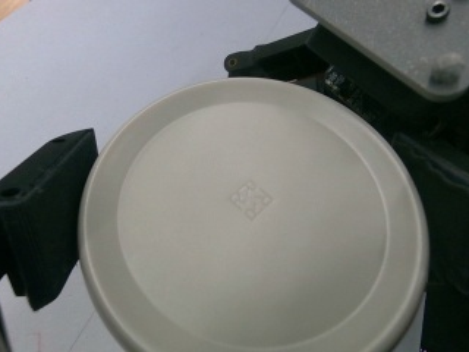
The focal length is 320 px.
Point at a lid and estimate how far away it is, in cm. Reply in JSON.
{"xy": [252, 213], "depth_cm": 7.3}
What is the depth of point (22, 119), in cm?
29.8
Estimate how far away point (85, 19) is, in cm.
37.9
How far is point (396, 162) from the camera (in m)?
0.076
